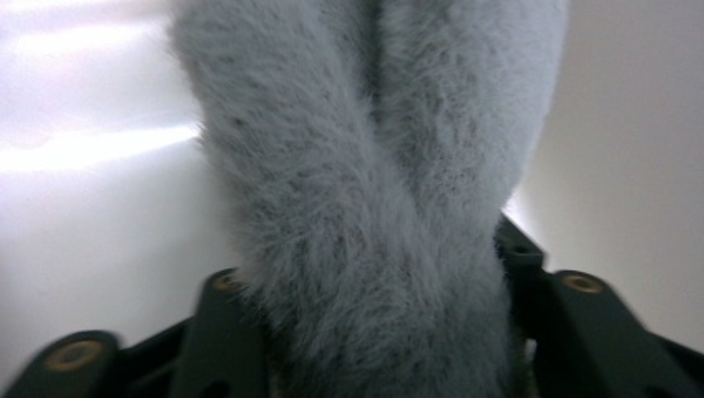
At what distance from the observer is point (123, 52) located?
0.406 feet

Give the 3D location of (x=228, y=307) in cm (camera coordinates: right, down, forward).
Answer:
(-2.4, 2.1, 6.9)

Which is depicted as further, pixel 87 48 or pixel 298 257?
pixel 87 48

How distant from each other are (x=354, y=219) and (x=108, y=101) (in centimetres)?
10.6

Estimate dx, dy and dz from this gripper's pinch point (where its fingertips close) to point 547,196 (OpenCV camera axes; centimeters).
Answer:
(8.7, -0.9, 6.4)

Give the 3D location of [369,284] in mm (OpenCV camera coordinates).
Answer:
(3, 15, 65)

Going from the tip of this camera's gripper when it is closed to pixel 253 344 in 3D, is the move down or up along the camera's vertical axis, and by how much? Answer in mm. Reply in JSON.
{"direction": "down", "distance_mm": 17}

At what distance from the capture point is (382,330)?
65 mm

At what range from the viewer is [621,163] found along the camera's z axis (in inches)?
7.69

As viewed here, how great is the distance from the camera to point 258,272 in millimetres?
66

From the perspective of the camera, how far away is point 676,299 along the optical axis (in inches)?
7.83

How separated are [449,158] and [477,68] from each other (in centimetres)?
1.8

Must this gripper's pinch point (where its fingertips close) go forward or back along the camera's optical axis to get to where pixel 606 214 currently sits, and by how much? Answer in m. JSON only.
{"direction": "forward", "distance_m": 0.075}

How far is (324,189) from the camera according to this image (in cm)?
6.5

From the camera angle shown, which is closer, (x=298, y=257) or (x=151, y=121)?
(x=298, y=257)

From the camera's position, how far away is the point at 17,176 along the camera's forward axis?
4.39 inches

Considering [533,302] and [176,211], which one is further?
[176,211]

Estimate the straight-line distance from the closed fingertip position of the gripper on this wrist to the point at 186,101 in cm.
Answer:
8.2

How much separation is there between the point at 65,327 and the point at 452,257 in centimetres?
12.5

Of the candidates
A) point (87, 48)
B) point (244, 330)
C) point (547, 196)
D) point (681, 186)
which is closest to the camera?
point (244, 330)

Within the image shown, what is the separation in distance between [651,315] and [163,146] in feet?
0.82

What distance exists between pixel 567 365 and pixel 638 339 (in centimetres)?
1.2

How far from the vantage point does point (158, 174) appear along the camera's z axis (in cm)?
12.4

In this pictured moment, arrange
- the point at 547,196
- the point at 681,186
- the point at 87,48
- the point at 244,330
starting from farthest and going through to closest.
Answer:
the point at 681,186, the point at 547,196, the point at 87,48, the point at 244,330

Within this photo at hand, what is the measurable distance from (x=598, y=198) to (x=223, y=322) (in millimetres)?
197

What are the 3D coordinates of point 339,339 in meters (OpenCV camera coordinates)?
(-0.002, 0.025, 0.065)

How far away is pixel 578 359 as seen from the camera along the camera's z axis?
0.06m
